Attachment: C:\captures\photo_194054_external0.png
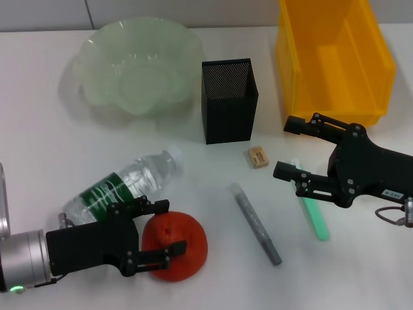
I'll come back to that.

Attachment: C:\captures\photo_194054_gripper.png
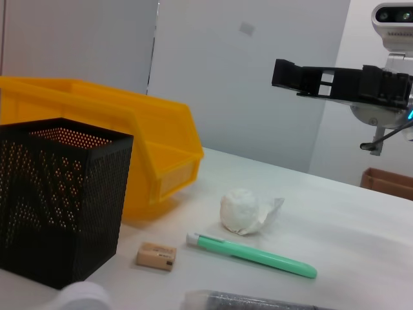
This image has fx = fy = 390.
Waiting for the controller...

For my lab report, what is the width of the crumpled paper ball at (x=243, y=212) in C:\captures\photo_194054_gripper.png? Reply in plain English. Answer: Looks like 2.2 inches.
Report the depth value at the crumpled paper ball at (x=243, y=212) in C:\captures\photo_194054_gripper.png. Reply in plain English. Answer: Approximately 16.5 inches.
